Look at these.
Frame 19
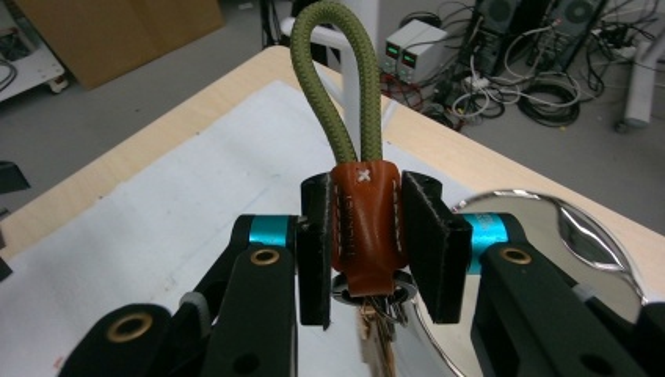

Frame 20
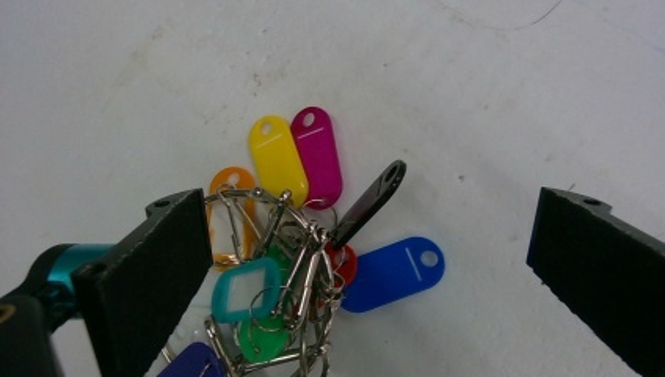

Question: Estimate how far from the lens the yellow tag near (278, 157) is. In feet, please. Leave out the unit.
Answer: 0.5

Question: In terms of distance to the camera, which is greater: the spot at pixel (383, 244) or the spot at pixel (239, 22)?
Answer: spot at pixel (239, 22)

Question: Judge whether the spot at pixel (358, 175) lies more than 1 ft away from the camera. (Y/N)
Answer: N

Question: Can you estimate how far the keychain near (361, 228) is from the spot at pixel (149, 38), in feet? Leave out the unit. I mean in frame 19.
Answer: 5.8

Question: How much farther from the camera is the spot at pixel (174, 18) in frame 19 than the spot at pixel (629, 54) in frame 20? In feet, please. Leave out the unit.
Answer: 4.5

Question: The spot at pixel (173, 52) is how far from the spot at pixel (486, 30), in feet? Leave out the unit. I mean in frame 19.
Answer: 4.5

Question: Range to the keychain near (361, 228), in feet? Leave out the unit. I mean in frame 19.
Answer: 0.3

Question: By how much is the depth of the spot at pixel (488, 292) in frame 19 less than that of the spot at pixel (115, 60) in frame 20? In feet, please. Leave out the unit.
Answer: 0.4

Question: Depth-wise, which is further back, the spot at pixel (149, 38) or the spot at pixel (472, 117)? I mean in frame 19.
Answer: spot at pixel (149, 38)

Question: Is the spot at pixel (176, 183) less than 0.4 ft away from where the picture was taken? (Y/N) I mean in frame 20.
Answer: N

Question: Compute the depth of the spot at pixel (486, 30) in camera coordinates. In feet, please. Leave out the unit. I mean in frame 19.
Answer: 4.3

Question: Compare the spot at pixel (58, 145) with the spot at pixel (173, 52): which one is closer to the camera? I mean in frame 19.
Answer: spot at pixel (58, 145)

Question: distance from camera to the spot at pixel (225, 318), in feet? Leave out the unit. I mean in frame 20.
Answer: 0.5

